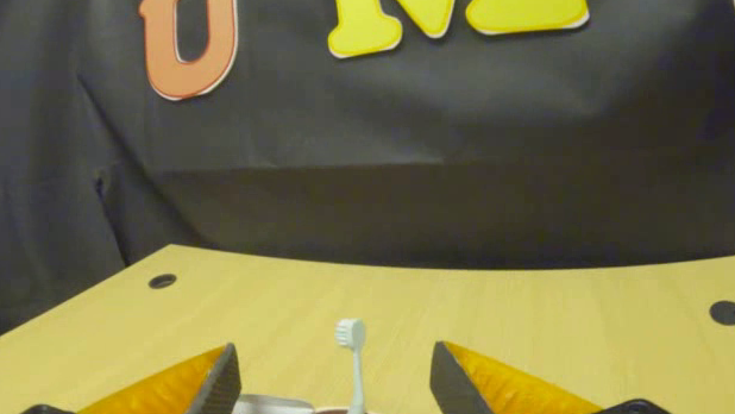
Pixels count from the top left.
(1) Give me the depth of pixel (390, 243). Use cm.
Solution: The photo places pixel (390, 243) at a depth of 63.0 cm.
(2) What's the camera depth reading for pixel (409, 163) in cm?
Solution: The distance between the lens and pixel (409, 163) is 55.7 cm.
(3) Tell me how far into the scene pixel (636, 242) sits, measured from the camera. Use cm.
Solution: From the viewpoint of this photo, pixel (636, 242) is 45.8 cm away.
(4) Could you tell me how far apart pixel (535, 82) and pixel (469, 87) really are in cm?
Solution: A string stretched from pixel (535, 82) to pixel (469, 87) would measure 8.9 cm.
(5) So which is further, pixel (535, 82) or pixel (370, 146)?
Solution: Measured from the camera, the farther of pixel (535, 82) and pixel (370, 146) is pixel (370, 146).
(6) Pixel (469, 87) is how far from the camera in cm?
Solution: From where the picture was taken, pixel (469, 87) is about 48.1 cm away.
